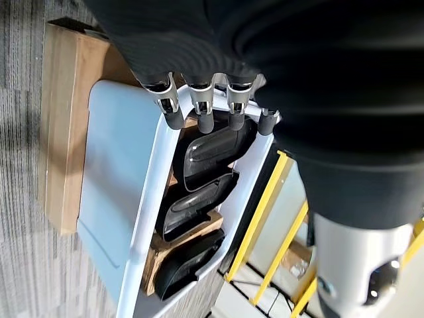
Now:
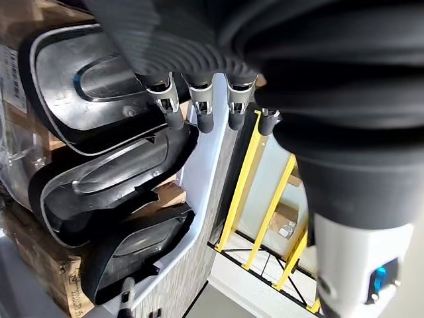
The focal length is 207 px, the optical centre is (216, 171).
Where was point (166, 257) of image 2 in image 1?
[202, 269]
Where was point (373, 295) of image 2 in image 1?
on the gripper
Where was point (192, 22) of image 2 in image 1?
on the gripper
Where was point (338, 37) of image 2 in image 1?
on the gripper
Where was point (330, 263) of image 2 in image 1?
on the gripper
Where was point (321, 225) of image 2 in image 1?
on the gripper
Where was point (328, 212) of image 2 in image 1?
on the gripper
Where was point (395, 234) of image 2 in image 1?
on the gripper
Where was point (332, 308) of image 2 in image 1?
on the gripper
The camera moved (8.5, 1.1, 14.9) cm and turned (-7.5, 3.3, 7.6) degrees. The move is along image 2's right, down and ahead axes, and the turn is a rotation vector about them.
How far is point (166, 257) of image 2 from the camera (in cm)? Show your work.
Match in image 1: (202, 269)
Lens distortion: small
Without the rotation = (202, 269) rotated by (7.5, -3.3, -7.6) degrees = (202, 240)
Parallax in x = 202 - 166 = 36 px
Pixels from centre = 202 - 216 = -14 px
Depth = (focal length × move right - pixels from centre × move ahead) / parallax = (207 × 8.5 - (-14) × 14.9) / 36 = (1759.5 - (-208.6)) / 36 = 1968.1 / 36 = 54.7 cm
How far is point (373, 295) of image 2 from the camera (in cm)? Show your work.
Match in image 1: it moves with the camera, so can't triangulate
Depth by eye ≈ 6.3 cm
